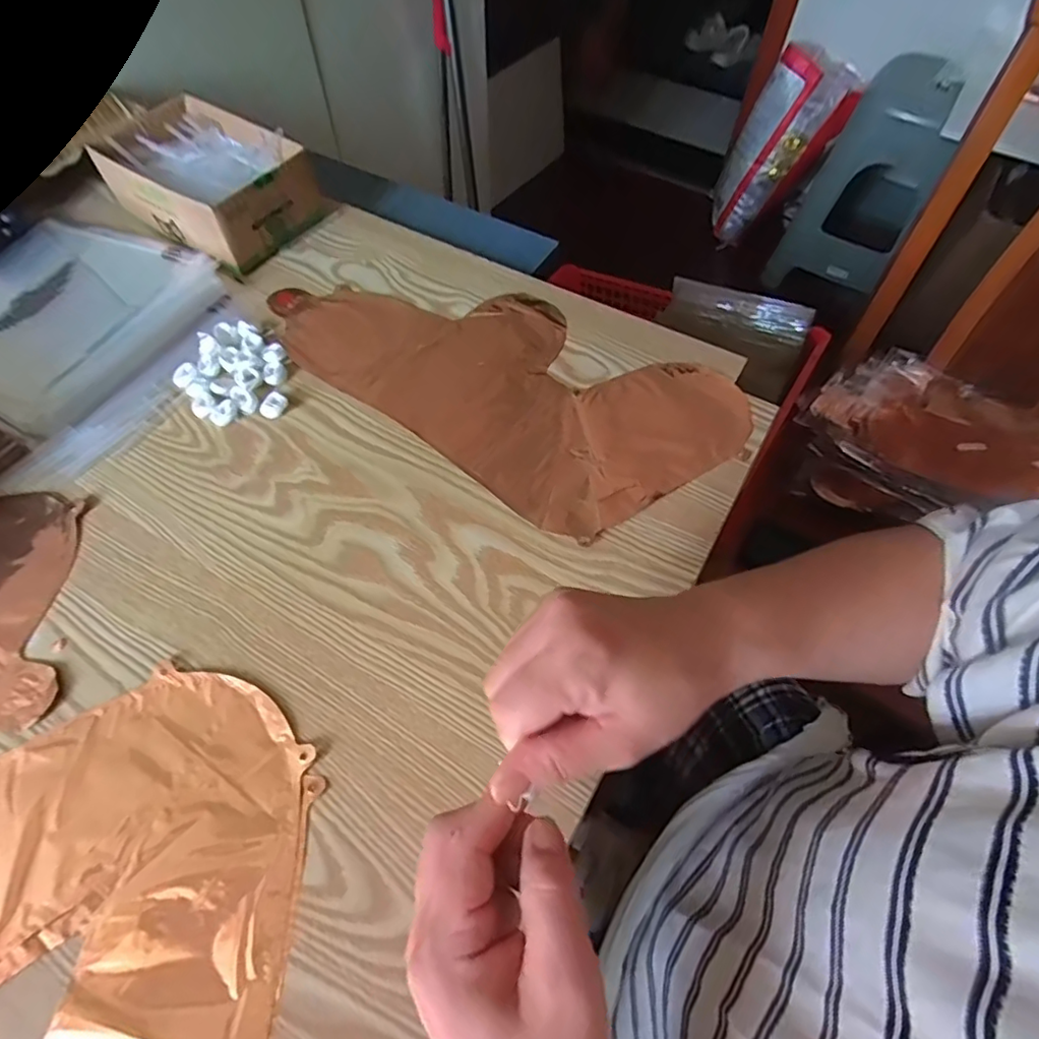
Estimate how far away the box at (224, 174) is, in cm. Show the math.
Edges: (155, 106), (268, 259)
Real span ≈ 19.7 cm
Span in the image = √((268 − 155)² + (259 − 106)²) = 190 px
Focal length ≈ 570 px
Depth = focal length × real span ÷ span in the image = 570 × 19.7 ÷ 190 = 59.1 cm
